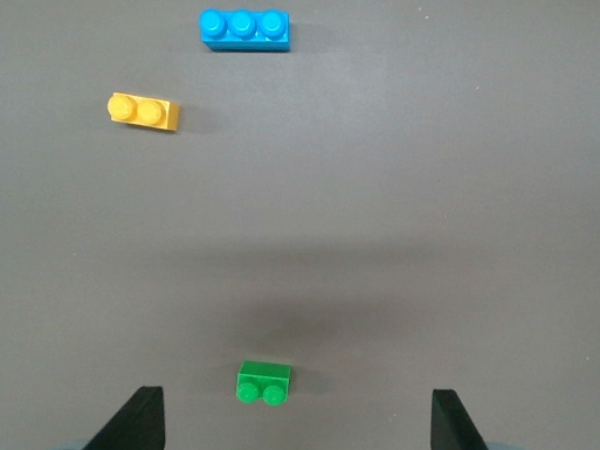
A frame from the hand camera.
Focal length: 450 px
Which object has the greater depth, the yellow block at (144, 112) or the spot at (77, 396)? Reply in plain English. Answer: Depth comparison of the yellow block at (144, 112) and the spot at (77, 396): the farther is the spot at (77, 396).
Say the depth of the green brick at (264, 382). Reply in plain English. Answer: From the lens, the green brick at (264, 382) is about 0.563 meters away.
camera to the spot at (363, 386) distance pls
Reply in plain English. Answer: The image puts the spot at (363, 386) at a depth of 0.592 meters.
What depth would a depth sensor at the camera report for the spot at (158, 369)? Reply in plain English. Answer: The spot at (158, 369) sits 0.600 meters from the camera.
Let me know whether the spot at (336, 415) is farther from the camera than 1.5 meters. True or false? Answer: False.
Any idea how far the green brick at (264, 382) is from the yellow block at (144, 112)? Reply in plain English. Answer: Between the green brick at (264, 382) and the yellow block at (144, 112), the distance is 0.346 meters.
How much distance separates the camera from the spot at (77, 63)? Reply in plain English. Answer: Relative to the camera, the spot at (77, 63) sits at a depth of 0.541 meters.
